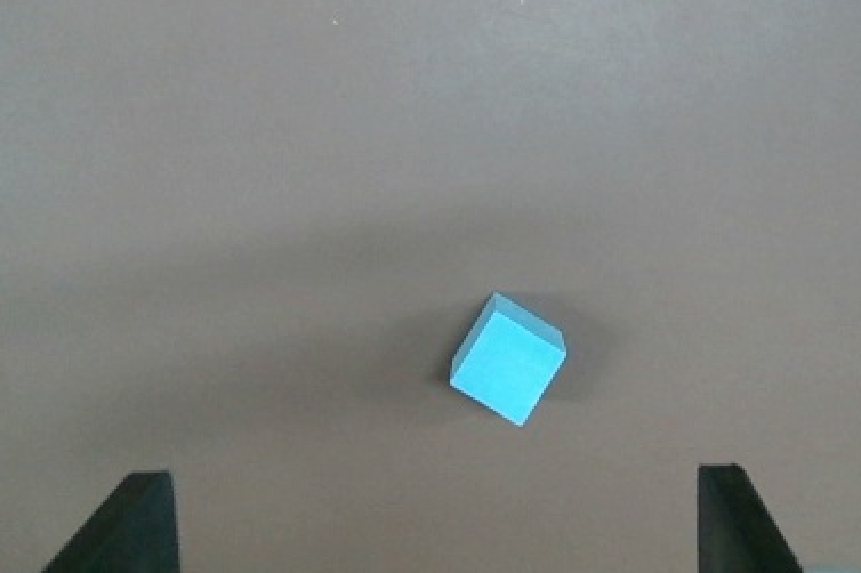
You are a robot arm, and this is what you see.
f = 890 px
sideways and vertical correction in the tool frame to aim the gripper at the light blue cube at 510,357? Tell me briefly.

Go 0.9 inches right and 5.1 inches down.

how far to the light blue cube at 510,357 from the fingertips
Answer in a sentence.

Measured at the fingertips, my distance to the light blue cube at 510,357 is 17.7 inches.

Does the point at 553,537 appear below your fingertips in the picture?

Yes.

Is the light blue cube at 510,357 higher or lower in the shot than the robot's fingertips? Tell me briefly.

The light blue cube at 510,357 is higher in the shot.

